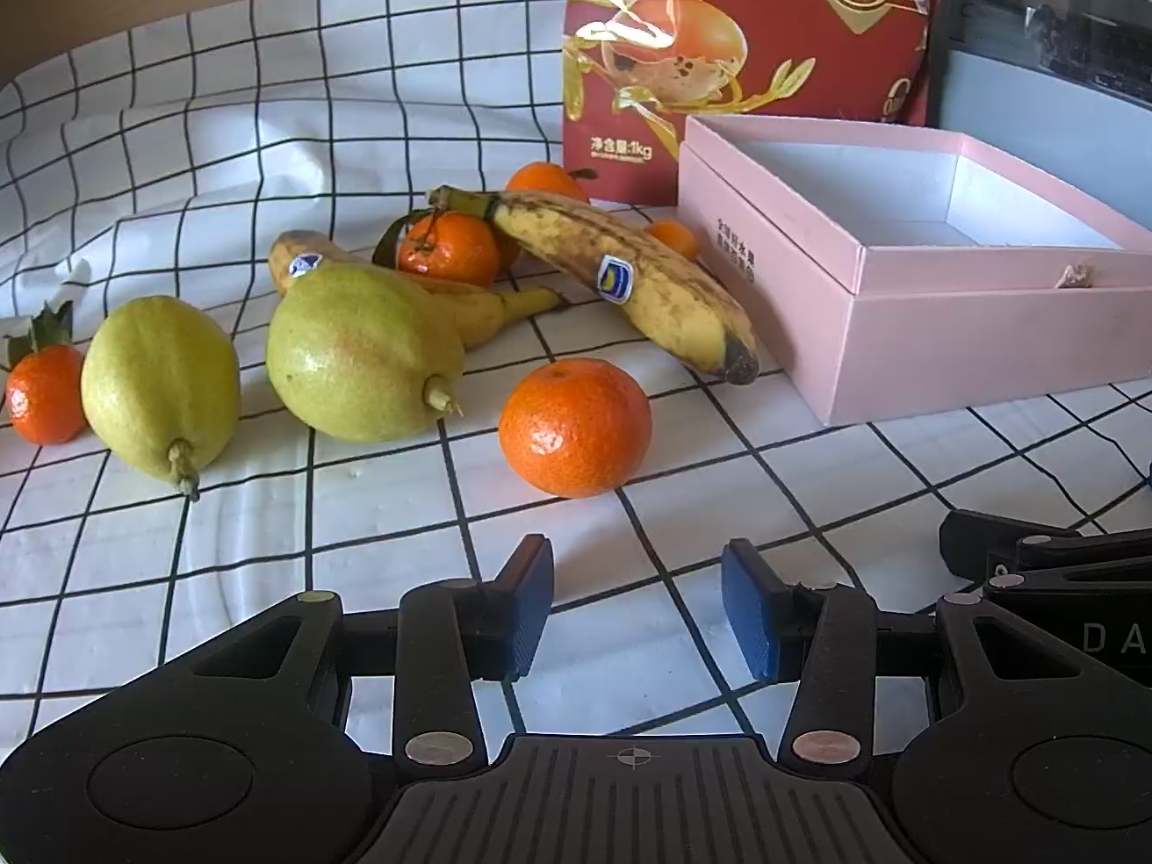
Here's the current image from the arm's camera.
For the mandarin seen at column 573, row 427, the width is 42 mm.
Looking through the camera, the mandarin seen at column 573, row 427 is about 173 mm away.
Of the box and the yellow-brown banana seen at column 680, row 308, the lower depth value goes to the box.
